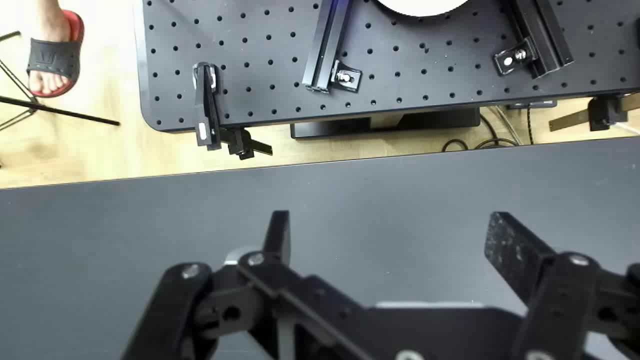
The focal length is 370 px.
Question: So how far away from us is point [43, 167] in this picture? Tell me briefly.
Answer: About 149.9 cm from the camera.

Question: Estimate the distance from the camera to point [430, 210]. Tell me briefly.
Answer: Looks like 46.2 cm.

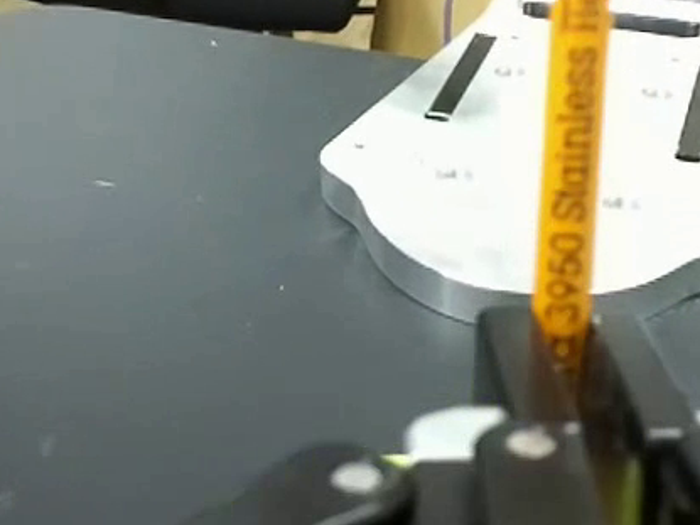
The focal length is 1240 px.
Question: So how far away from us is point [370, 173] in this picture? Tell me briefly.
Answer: About 52.5 cm from the camera.

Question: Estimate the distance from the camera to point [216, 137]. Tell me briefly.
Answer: Looks like 59.2 cm.

